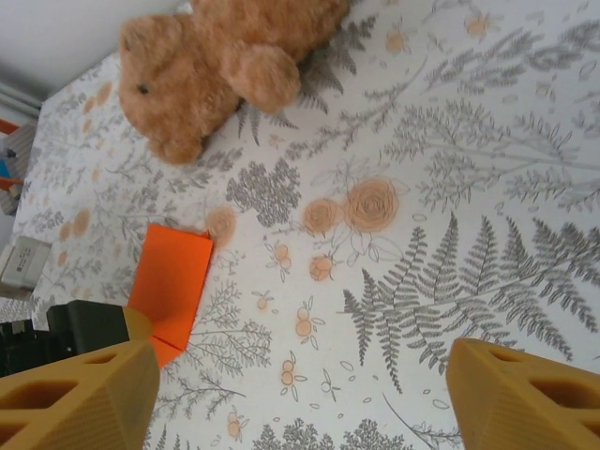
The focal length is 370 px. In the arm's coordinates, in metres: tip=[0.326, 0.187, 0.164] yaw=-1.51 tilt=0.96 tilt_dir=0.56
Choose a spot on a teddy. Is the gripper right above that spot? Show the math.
Teddy: at (216, 65)
Where the gripper would land: (450, 355)
Error right in the picture ≈ -0.138 m
Error up in the picture ≈ 0.225 m
Picture right, in the arm's axes = (cos(yaw), sin(yaw)) = (cos(-1.51), sin(-1.51)) = (0.061, -0.998)
Picture up, in the arm's axes = (-sin(yaw), cos(yaw)) = (0.998, 0.061)
Move = error right · picture right + error up · picture up = -0.138 · (0.061, -0.998) + 0.225 · (0.998, 0.061) = (0.216, 0.151) m
New position = tip + move = (0.326, 0.187) + (0.216, 0.151) = (0.542, 0.338) m
Distance to move = √(0.216² + 0.151²) = 0.264 m
Lined up (within 0.02 m)? 0.264 ≥ 0.02, so no
